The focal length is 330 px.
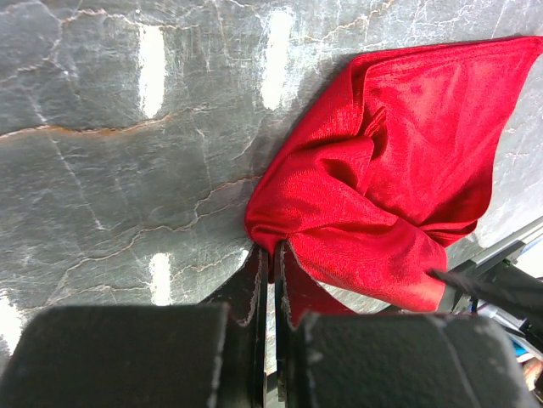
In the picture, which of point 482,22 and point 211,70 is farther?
point 482,22

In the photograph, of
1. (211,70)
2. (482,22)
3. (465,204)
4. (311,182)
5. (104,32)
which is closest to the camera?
(104,32)

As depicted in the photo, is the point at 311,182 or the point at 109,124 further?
the point at 311,182

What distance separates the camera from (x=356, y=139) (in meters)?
0.148

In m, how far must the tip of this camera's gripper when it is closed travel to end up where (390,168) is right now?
0.087

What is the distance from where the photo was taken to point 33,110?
81 millimetres

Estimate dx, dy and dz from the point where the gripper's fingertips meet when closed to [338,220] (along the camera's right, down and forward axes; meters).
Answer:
(0.030, -0.012, 0.005)

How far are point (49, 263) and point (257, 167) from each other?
0.078 meters

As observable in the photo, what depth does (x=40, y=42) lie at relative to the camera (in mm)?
76

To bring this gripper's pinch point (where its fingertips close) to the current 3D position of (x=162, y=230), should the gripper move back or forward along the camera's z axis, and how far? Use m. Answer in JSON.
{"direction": "back", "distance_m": 0.028}

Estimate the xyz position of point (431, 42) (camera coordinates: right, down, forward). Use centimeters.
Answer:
(7.5, -7.9, 15.9)

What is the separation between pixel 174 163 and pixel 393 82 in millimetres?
108

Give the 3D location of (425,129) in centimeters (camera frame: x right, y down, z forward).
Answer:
(8.7, -4.4, 19.3)

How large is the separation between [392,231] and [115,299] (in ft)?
0.516

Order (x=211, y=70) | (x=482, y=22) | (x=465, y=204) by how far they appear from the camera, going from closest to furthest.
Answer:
(x=211, y=70)
(x=482, y=22)
(x=465, y=204)

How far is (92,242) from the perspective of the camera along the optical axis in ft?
0.352

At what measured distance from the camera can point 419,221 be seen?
24.9 cm

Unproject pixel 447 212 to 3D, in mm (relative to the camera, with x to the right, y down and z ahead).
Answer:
(138, 5, 267)

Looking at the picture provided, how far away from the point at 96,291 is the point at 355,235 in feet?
0.414

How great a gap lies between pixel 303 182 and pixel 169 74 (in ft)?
0.206

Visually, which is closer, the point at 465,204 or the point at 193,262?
the point at 193,262

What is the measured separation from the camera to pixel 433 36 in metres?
0.158

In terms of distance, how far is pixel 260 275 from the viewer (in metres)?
0.101

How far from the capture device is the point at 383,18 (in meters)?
0.133

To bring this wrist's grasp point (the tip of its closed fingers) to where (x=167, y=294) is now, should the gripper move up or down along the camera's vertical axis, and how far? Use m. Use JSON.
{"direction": "down", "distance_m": 0.019}

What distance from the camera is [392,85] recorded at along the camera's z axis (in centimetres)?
15.6

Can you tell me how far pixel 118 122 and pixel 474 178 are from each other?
26.7 cm
